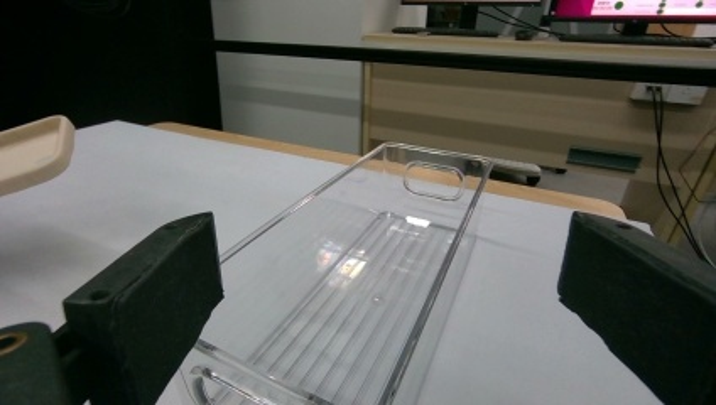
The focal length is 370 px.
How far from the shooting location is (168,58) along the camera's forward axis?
4.803ft

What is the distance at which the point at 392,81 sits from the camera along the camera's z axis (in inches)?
58.43

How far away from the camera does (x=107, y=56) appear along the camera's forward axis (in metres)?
1.31

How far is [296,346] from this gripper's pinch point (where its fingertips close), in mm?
136

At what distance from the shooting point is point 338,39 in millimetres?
1462

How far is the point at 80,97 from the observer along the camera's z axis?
126.5 cm

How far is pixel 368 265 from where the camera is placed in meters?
0.29

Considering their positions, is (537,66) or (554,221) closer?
(554,221)

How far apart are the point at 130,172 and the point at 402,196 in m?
0.35

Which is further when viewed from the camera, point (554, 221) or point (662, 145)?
point (662, 145)

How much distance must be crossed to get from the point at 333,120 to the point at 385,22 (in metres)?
0.47

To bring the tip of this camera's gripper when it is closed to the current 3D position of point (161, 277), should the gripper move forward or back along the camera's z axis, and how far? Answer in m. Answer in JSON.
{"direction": "back", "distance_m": 0.044}

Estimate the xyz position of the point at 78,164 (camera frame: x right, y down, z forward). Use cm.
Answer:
(-36.1, -4.9, 47.2)

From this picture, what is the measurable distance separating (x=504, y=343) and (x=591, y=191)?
2036mm

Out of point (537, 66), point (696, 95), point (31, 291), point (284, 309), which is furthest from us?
point (696, 95)

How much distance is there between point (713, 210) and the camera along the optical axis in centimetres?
121.6

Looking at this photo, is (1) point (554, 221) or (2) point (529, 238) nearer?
(2) point (529, 238)

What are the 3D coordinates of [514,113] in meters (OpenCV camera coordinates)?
(0.573, -0.321, 1.329)

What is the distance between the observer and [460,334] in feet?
0.74

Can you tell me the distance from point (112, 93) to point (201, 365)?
5.094ft

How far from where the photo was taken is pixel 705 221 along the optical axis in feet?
4.07

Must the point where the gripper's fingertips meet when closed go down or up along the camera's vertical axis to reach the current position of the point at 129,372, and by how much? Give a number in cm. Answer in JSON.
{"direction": "down", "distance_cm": 2.1}

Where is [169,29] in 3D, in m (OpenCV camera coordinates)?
(-0.736, -0.680, 1.433)

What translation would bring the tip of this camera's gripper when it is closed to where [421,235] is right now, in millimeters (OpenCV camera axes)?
(49, 23, 215)

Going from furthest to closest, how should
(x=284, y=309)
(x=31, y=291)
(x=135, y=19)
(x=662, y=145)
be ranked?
(x=135, y=19), (x=662, y=145), (x=31, y=291), (x=284, y=309)

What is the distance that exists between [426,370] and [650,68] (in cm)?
100.8
